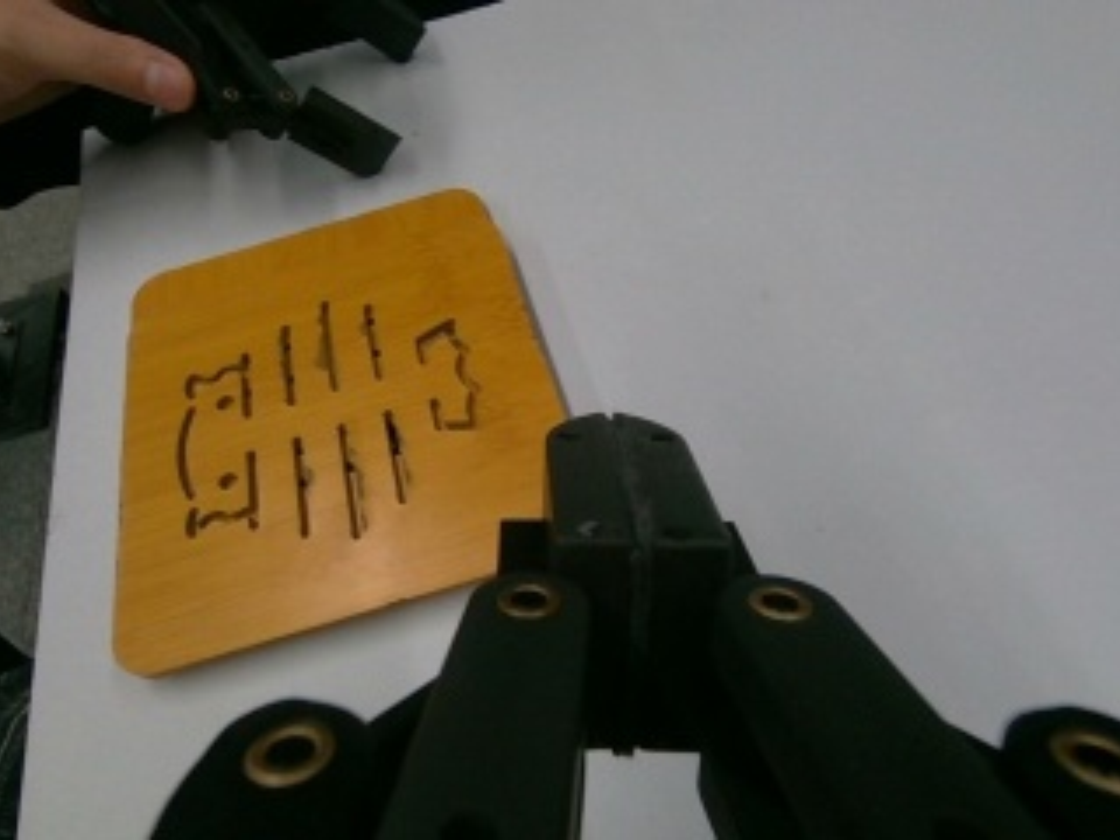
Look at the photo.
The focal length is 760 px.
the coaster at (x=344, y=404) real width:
13.8 centimeters
